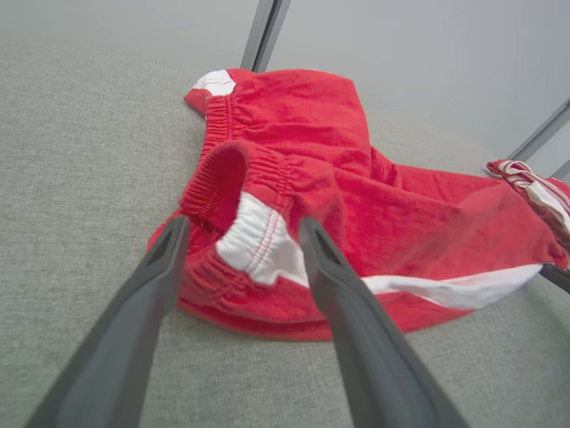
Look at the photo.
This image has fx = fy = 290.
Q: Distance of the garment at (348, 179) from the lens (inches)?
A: ~6.7 inches
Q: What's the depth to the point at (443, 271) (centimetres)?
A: ~20.1 centimetres
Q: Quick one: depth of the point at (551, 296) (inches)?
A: ~11.0 inches
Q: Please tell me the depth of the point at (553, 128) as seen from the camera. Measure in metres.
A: ~1.084 metres
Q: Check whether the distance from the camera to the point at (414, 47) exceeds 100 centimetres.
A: no
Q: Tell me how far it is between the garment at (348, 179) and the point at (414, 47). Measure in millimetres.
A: ~752 millimetres
